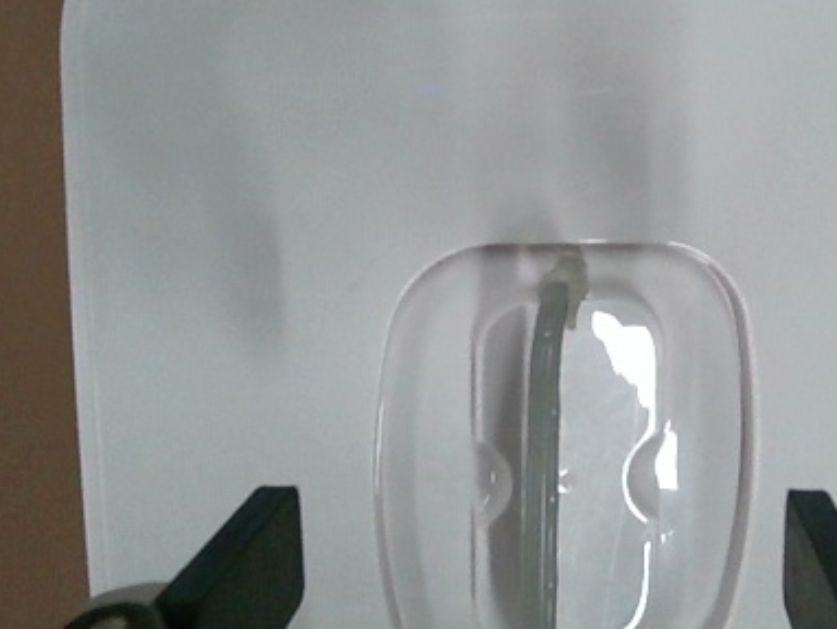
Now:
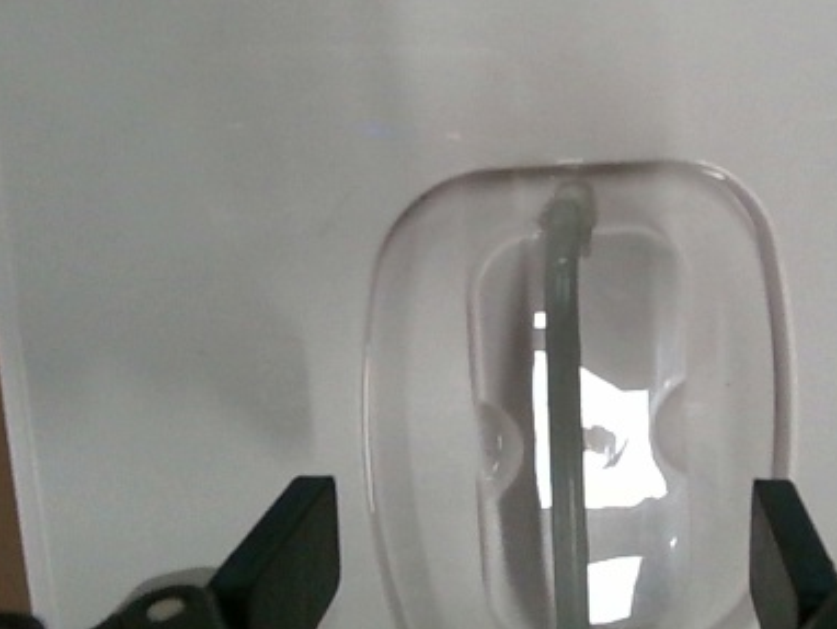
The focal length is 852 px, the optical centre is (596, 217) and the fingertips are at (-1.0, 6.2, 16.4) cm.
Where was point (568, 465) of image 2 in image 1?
[542, 497]
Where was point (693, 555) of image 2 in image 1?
[660, 584]
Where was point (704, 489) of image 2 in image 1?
[671, 527]
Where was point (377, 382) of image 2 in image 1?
[390, 421]
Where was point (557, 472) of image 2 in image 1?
[537, 510]
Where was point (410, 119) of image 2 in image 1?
[432, 198]
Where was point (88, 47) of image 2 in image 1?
[165, 126]
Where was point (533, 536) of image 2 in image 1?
[515, 559]
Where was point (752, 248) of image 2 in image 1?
[726, 321]
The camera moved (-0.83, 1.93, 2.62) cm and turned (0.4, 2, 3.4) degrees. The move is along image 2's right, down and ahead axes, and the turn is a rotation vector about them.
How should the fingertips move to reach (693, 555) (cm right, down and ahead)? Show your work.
In image 1: (660, 584)
Lens distortion: small
With the camera's turn undone = (660, 584) rotated by (-0.4, -2, -3.4) degrees = (652, 587)
Disparity in x = 652 − 693 = -41 px
Pixels from centre = 652 − 596 = 56 px
Depth = (focal length × move right − pixels from centre × move ahead) ÷ disparity = (852 × (-0.83) − 56 × 2.62) ÷ (-41) = (-707.16 − 146.72) ÷ (-41) = -853.88 ÷ (-41) = 20.8 cm
Right of the camera = (x − centre x) × depth ÷ focal length = (693 − 596) × 20.8 ÷ 852 = 2.4 cm
Down from the camera = (y − centre y) × depth ÷ focal length = (555 − 217) × 20.8 ÷ 852 = 8.3 cm
From the fingertips = (right, down, depth) − fingertips = (2.4, 8.3, 20.8) − (-1.0, 6.2, 16.4) = (3.4, 2.1, 4.4) cm
Between the fingers? no
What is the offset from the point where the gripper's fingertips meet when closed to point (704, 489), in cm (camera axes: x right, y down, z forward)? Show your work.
In image 1: (671, 527)
Lens distortion: small
With the camera's turn undone = (671, 527) rotated by (-0.4, -2, -3.4) degrees = (660, 529)
Disparity in x = 660 − 704 = -44 px
Pixels from centre = 660 − 596 = 64 px
Depth = (focal length × move right − pixels from centre × move ahead) ÷ disparity = (852 × (-0.83) − 64 × 2.62) ÷ (-44) = (-707.16 − 167.68) ÷ (-44) = -874.84 ÷ (-44) = 19.9 cm
Right of the camera = (x − centre x) × depth ÷ focal length = (704 − 596) × 19.9 ÷ 852 = 2.5 cm
Down from the camera = (y − centre y) × depth ÷ focal length = (489 − 217) × 19.9 ÷ 852 = 6.4 cm
From the fingertips = (right, down, depth) − fingertips = (2.5, 6.4, 19.9) − (-1.0, 6.2, 16.4) = (3.5, 0.2, 3.5) cm
Between the fingers? no
